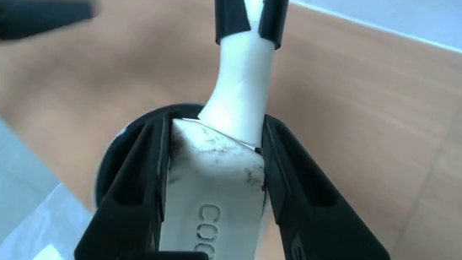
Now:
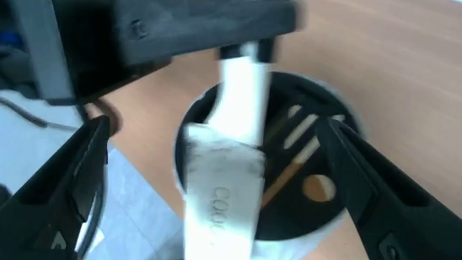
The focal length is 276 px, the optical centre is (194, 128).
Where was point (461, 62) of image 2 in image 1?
[369, 79]
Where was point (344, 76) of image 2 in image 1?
[275, 94]
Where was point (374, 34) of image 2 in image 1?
[299, 54]
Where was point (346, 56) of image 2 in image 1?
[276, 75]
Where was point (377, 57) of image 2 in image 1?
[302, 76]
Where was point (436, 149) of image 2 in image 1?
[353, 158]
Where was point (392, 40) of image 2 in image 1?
[314, 59]
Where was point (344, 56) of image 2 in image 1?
[274, 75]
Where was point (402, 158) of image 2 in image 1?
[326, 168]
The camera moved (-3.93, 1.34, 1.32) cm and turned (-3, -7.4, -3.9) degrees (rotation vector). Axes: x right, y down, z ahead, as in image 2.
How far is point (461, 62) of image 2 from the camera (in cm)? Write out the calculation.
Match in image 1: (369, 79)
Lens distortion: small
With the camera's turn undone = (369, 79) rotated by (3, 7.4, 3.9) degrees = (430, 73)
Parallax in x = 430 - 461 = -31 px
Pixels from centre = 430 - 194 = 236 px
Depth = (focal length * move right - pixels from centre * move ahead) / parallax = (276 * (-3.93) - 236 * 1.32) / (-31) = (-1084.68 - 311.52) / (-31) = -1396.2 / (-31) = 45.0 cm
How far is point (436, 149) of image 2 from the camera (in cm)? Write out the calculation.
Match in image 1: (353, 158)
Lens distortion: small
With the camera's turn undone = (353, 158) rotated by (3, 7.4, 3.9) degrees = (401, 158)
Parallax in x = 401 - 436 = -35 px
Pixels from centre = 401 - 194 = 207 px
Depth = (focal length * move right - pixels from centre * move ahead) / parallax = (276 * (-3.93) - 207 * 1.32) / (-35) = (-1084.68 - 273.24) / (-35) = -1357.92 / (-35) = 38.8 cm
